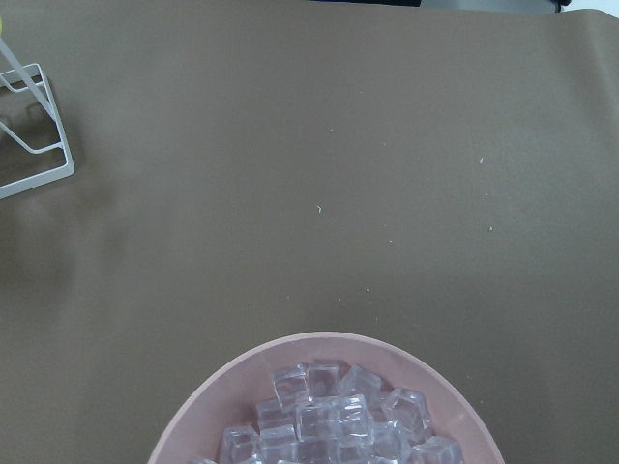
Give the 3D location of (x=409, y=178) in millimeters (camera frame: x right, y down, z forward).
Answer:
(93, -53, 422)

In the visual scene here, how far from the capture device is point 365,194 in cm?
41.3

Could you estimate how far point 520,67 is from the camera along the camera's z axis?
482 millimetres

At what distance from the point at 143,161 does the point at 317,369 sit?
25.5 centimetres

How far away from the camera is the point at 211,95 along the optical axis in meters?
0.45

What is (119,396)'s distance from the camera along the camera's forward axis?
33.7 centimetres

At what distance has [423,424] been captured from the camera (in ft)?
0.92

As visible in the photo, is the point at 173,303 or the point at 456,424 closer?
the point at 456,424

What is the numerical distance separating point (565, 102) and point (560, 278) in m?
0.20

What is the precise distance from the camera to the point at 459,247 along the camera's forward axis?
39.6cm

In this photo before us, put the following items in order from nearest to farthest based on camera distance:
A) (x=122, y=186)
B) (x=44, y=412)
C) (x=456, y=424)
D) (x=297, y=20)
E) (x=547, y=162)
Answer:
1. (x=456, y=424)
2. (x=44, y=412)
3. (x=122, y=186)
4. (x=547, y=162)
5. (x=297, y=20)

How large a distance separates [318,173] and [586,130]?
0.907ft

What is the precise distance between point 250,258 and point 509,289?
222 mm

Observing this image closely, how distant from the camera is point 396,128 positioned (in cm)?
44.4

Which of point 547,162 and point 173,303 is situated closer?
point 173,303

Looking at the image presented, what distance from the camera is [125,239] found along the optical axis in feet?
1.27

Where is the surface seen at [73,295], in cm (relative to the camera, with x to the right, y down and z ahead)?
(-19.3, 5.0, 36.6)

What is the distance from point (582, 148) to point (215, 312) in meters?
0.39

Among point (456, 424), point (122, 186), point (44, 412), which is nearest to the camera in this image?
point (456, 424)

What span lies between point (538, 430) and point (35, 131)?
0.51 metres

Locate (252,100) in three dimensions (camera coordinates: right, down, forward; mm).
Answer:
(-57, -135, 450)

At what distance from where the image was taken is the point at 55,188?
40.4cm
